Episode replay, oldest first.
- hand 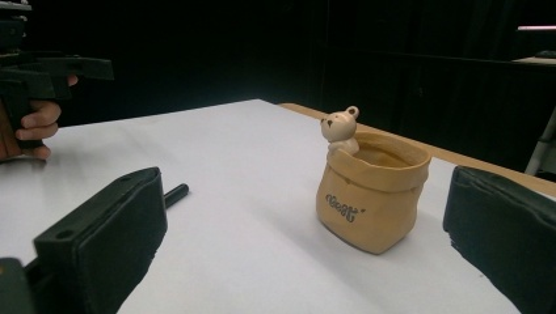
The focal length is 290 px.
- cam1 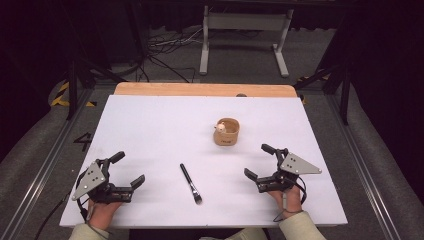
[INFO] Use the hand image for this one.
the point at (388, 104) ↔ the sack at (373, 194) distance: 1.47 m.
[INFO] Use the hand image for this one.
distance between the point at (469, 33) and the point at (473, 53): 0.12 m.
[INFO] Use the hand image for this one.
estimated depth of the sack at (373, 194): 0.21 m.
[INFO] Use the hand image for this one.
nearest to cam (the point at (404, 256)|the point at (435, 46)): The point at (404, 256).
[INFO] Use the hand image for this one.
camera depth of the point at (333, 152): 0.23 m.
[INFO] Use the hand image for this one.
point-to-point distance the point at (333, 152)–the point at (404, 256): 0.10 m.
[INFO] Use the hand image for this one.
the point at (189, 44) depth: 1.16 m.
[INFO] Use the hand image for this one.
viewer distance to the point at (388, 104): 1.54 m.
